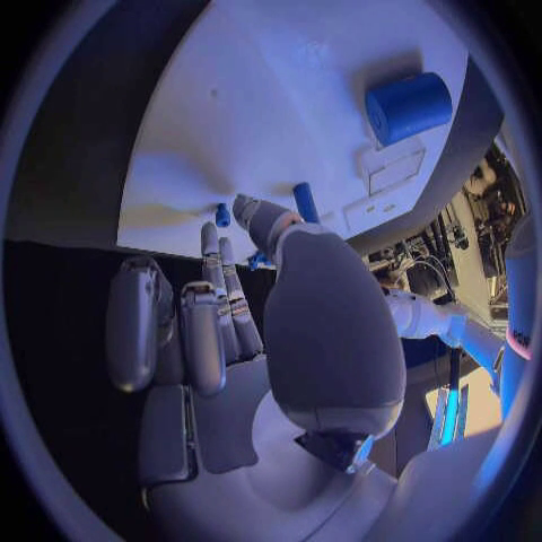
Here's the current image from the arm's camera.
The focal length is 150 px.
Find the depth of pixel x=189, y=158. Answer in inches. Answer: About 3.4in.
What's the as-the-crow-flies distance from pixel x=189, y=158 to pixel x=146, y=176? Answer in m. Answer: About 0.037m.
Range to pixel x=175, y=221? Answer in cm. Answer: About 14.3cm.
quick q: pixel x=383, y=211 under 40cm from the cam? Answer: Yep.
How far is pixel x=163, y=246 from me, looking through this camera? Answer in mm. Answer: About 178mm.
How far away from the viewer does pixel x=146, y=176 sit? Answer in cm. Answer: About 8.4cm.
